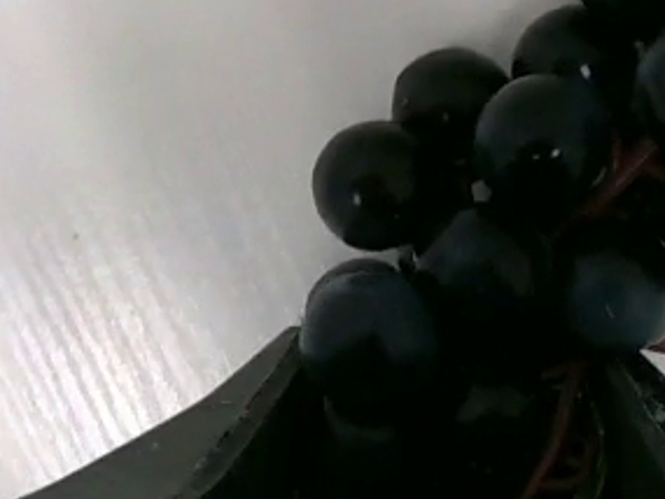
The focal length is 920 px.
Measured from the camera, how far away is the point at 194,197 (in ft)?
0.523

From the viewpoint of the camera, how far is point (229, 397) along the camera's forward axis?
112 mm

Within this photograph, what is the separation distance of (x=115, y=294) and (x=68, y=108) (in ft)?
0.107

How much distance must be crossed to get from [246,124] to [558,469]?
0.250 feet

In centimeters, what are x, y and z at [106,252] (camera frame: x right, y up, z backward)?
(-3.8, 0.0, -16.5)

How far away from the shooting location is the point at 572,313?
4.44 inches

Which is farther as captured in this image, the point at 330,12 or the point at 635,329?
the point at 330,12

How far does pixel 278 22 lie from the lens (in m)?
0.151

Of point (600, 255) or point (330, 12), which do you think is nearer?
point (600, 255)

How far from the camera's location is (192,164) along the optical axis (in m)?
0.159

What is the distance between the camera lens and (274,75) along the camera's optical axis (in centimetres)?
15.3

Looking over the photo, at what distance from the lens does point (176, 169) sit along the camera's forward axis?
0.159m

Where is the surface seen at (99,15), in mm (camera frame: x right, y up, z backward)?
(-38, 39, -158)

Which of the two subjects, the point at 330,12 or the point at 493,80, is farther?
the point at 330,12

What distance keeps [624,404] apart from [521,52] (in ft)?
0.167

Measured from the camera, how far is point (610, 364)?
119 mm

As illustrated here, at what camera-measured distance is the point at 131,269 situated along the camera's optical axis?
16.5 centimetres

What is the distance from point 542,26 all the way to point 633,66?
0.046ft

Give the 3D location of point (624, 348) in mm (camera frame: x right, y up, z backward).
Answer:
(37, -13, -114)

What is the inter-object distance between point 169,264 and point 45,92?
36 millimetres
